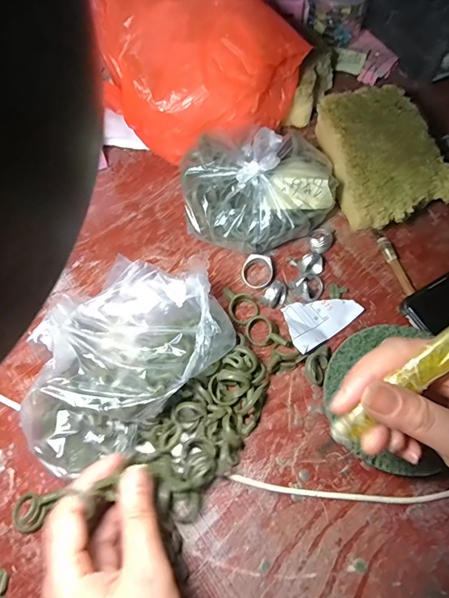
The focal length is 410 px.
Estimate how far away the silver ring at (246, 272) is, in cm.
35.8
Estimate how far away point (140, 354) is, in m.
0.272
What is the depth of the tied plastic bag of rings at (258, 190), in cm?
36.2
